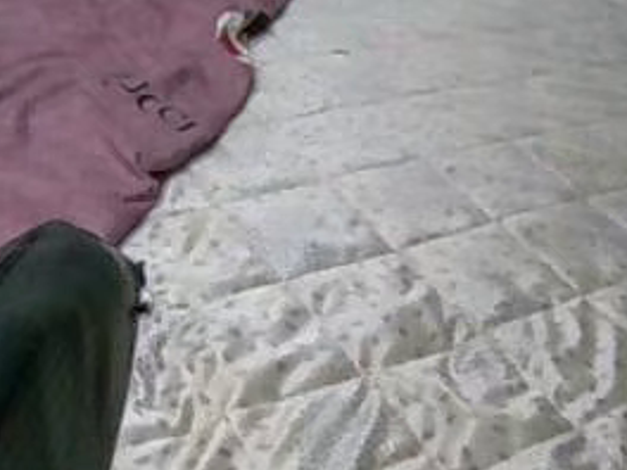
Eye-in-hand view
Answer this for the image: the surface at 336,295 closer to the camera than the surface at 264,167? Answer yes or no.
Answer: yes
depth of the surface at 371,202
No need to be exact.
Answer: It's roughly 744 millimeters from the lens.
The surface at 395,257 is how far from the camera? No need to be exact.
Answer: The depth is 693 millimeters.
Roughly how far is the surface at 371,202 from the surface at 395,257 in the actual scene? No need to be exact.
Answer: Just about 67 millimeters.
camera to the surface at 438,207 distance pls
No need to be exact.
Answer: The depth is 748 millimeters.
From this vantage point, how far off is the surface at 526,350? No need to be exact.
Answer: Estimated at 631 millimeters.
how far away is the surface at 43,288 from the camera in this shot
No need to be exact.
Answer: Roughly 81 millimeters from the viewpoint.
